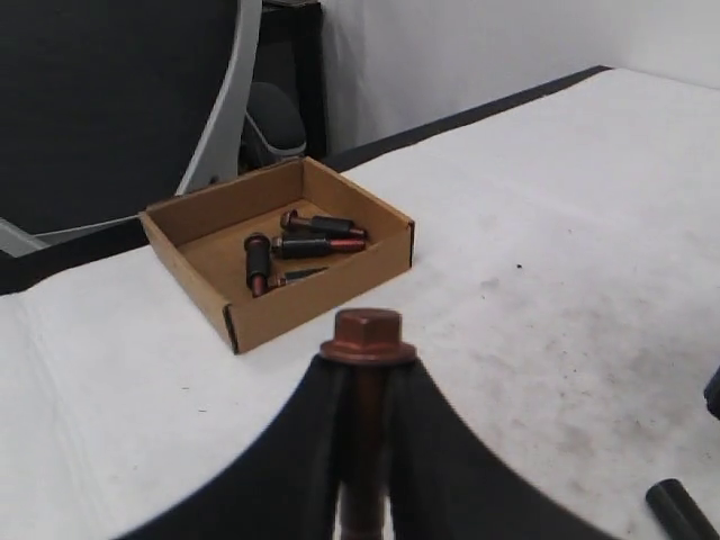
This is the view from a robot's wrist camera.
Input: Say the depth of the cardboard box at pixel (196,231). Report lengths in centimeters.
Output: 47.1
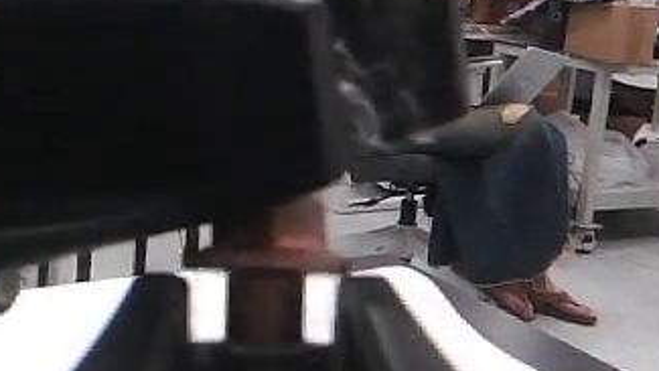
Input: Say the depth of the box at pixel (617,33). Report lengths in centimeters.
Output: 349.2
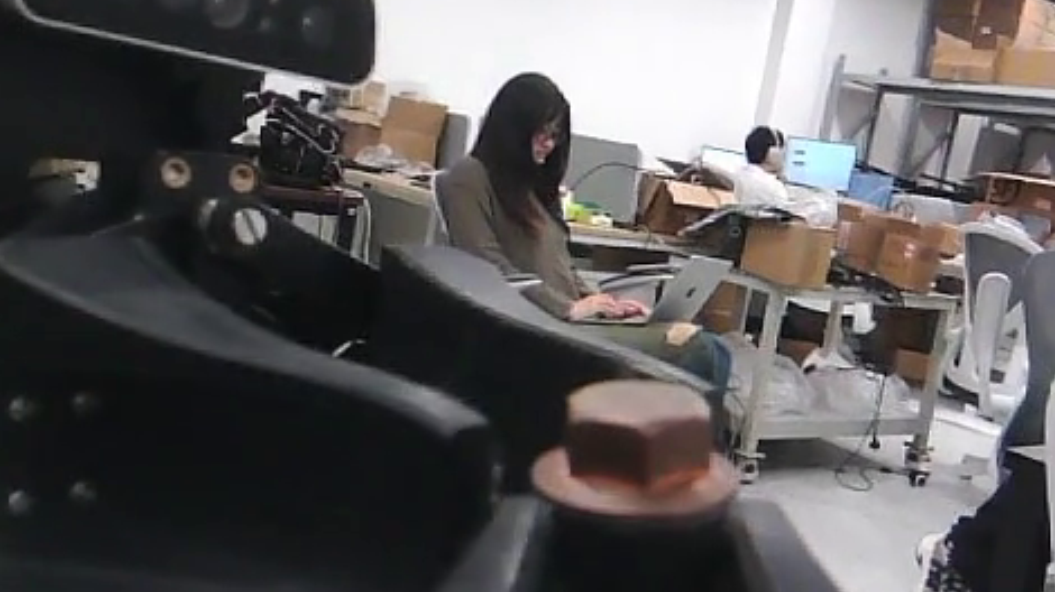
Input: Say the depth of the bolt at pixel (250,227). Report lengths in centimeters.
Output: 19.5
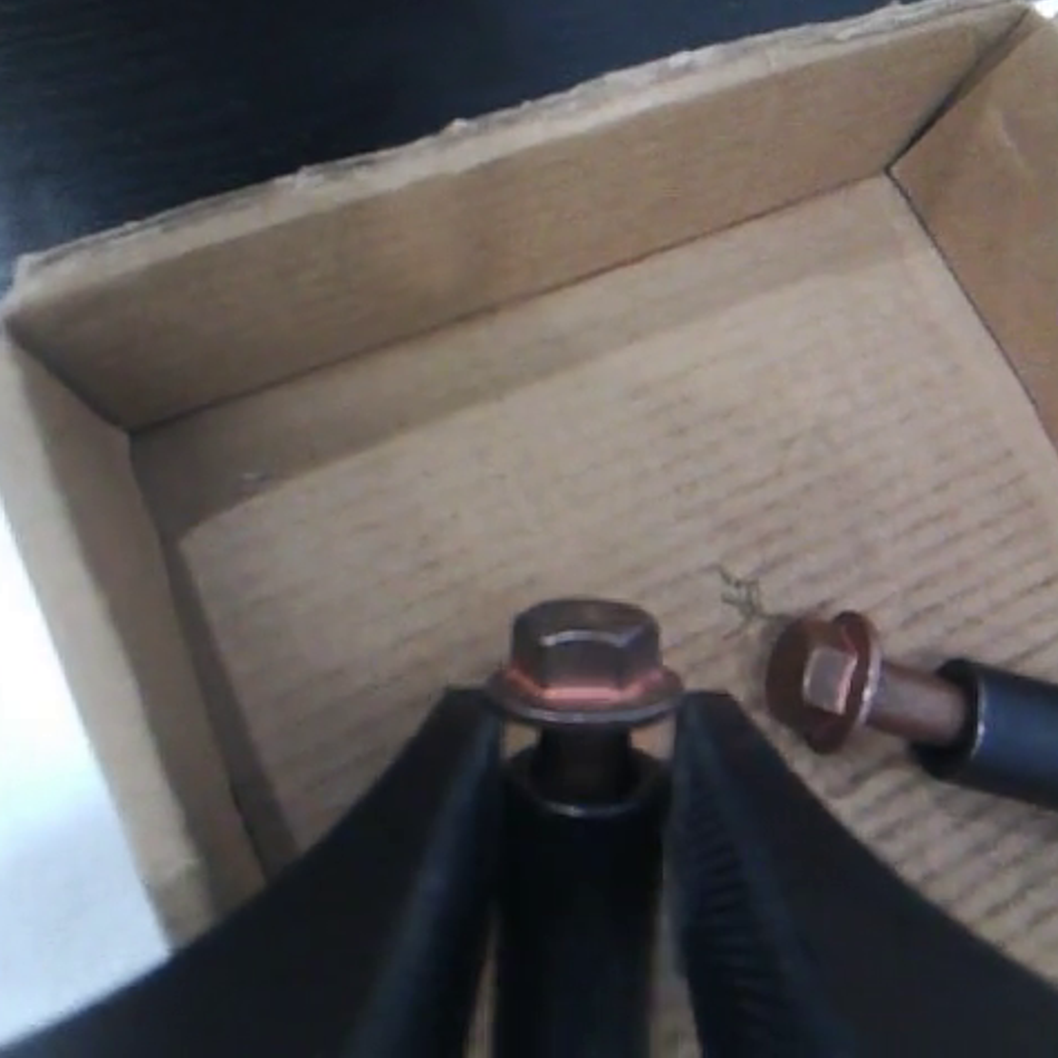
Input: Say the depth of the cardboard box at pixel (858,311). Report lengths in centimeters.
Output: 19.0
